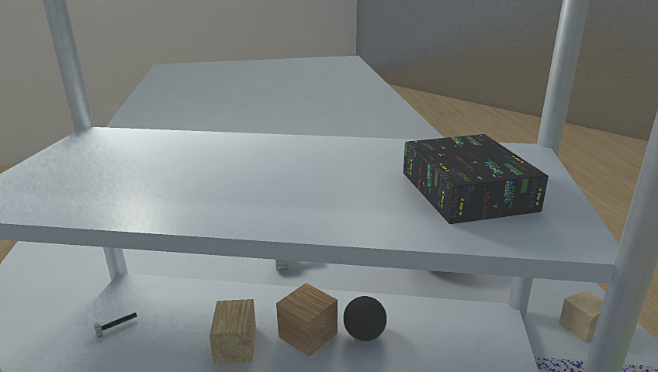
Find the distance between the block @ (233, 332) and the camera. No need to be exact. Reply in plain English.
That's 453 mm.
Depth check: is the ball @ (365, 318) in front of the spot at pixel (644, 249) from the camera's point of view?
no
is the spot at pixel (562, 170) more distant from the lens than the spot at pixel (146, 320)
no
